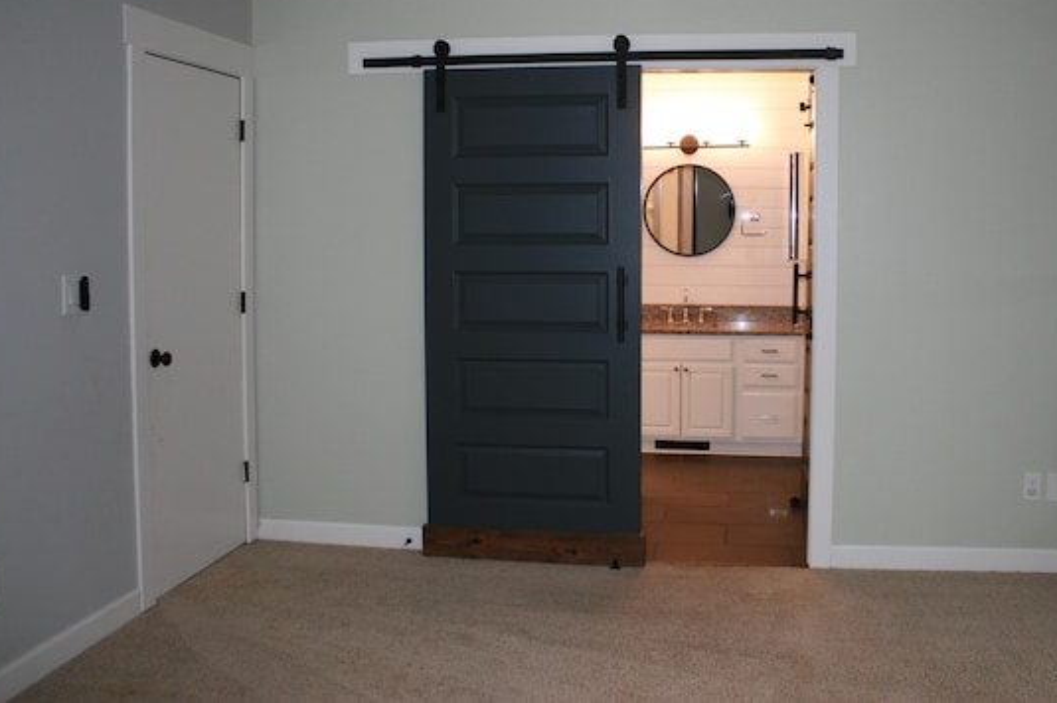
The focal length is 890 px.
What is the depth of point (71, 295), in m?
2.875
